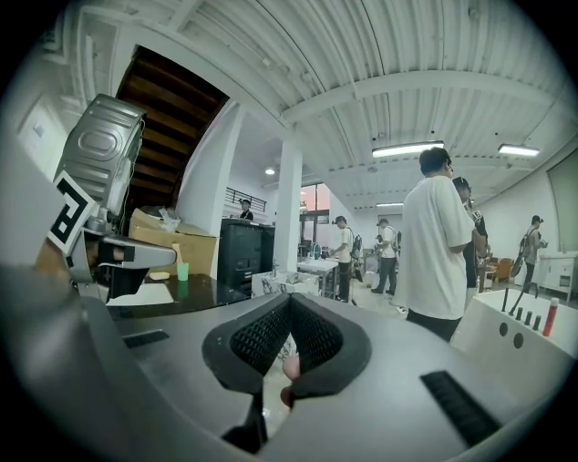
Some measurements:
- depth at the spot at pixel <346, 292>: 243.6 cm
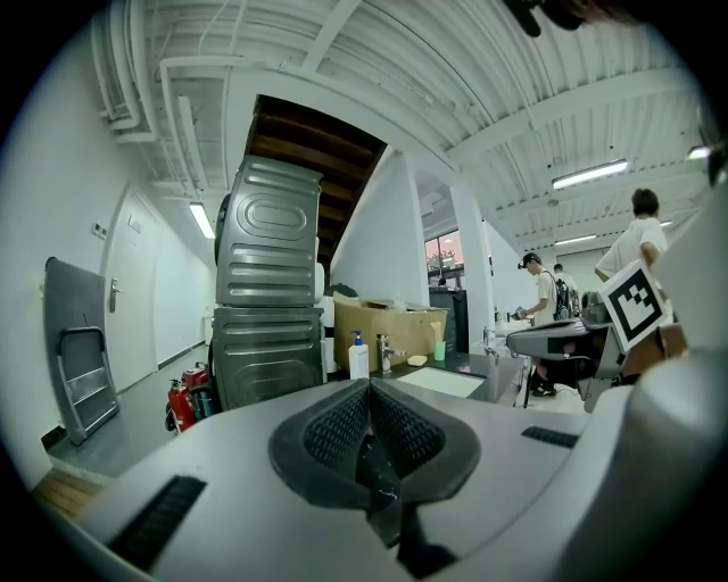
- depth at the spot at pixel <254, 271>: 71.4 cm
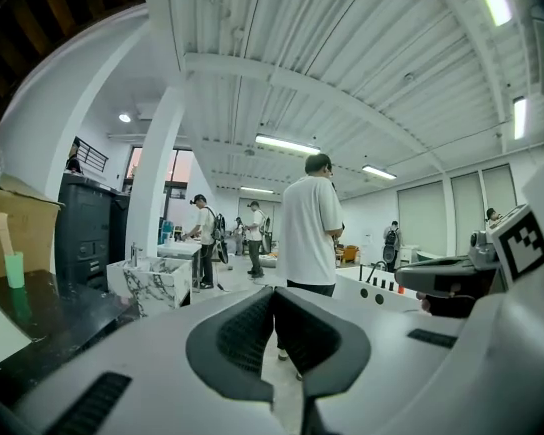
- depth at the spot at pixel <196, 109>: 197.0 cm
